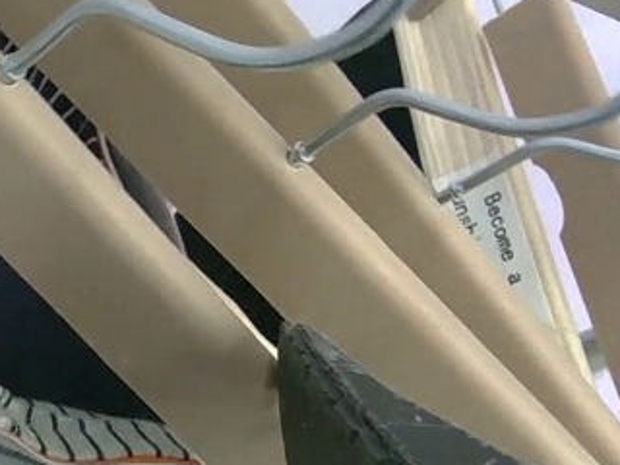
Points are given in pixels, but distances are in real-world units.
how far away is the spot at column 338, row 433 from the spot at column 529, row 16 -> Around 23.2cm.
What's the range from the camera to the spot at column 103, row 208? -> Around 12.8cm.
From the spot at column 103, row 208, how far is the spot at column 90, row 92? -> Around 2.5cm.
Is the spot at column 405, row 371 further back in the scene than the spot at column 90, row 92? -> Yes.
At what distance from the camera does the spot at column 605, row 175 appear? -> Around 28.6cm.
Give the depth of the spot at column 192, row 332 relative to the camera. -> Around 13.6cm.
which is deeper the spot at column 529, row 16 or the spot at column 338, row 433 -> The spot at column 529, row 16.
